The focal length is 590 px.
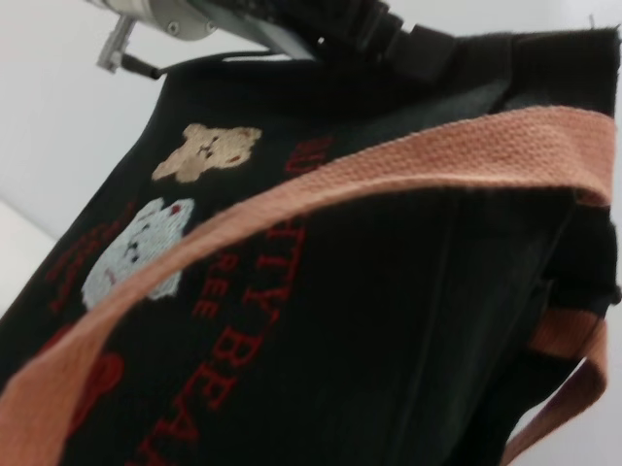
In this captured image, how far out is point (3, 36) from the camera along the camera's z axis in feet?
2.030

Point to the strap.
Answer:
(389, 165)
